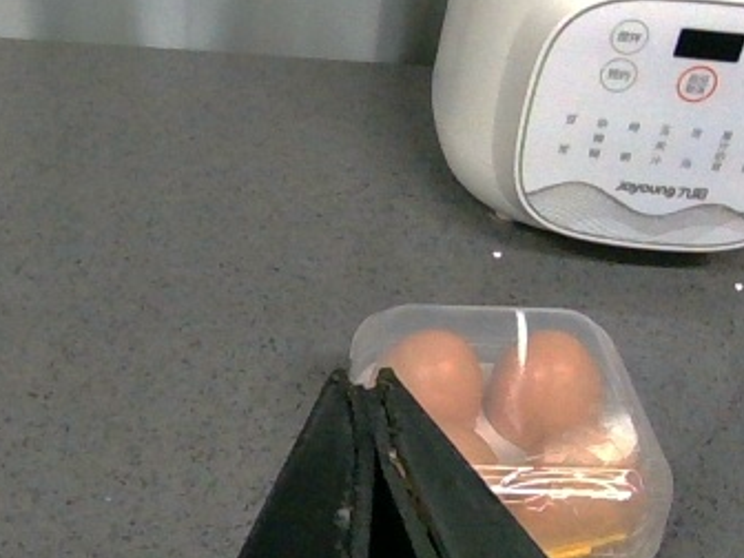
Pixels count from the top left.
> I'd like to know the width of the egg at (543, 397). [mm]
I'd say 31 mm.
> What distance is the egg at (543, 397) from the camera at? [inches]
About 12.2 in from the camera.
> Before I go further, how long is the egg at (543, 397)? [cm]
It comes to about 4.4 cm.
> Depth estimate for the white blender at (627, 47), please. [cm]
It's roughly 40.8 cm from the lens.
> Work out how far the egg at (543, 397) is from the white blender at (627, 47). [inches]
About 7.3 in.
